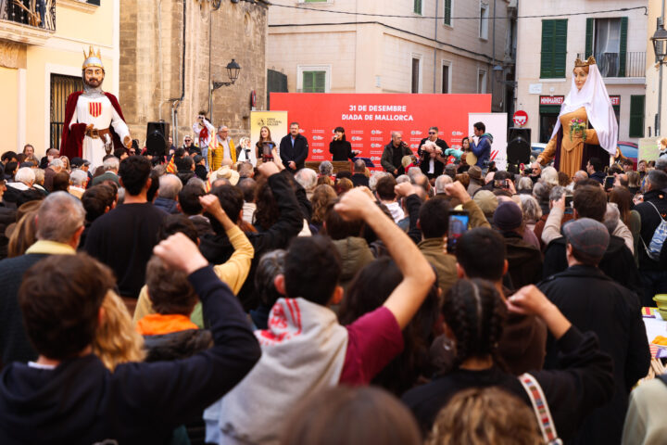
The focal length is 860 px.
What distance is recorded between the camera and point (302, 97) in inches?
916

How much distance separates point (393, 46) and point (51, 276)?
31.7 meters

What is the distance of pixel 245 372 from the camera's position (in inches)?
96.7

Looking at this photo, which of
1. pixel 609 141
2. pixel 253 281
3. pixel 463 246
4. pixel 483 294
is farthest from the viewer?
pixel 609 141

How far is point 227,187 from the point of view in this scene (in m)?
5.18

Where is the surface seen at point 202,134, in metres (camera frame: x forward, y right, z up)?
(17.97, -2.73, 1.82)

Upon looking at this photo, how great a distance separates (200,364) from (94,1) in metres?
18.8

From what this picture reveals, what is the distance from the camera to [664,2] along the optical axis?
2072 centimetres

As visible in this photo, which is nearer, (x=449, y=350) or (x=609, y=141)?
(x=449, y=350)

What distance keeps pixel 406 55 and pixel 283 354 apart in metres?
32.4

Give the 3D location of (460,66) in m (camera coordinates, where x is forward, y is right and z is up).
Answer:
(38.88, 5.74, 7.03)

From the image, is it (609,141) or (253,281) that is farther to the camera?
(609,141)

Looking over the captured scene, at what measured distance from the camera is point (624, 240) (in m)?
5.86

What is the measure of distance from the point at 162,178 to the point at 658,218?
4.42 meters

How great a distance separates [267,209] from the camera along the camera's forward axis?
210 inches

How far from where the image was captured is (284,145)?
15.2 m

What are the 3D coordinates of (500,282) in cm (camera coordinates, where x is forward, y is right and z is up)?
(398, 77, -28)

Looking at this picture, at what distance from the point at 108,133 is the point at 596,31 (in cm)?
2552

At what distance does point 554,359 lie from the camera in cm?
422

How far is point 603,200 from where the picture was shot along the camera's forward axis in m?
5.68

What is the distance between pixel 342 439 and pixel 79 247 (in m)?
4.92

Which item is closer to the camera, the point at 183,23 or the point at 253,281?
the point at 253,281

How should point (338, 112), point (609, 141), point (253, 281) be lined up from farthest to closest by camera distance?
point (338, 112)
point (609, 141)
point (253, 281)
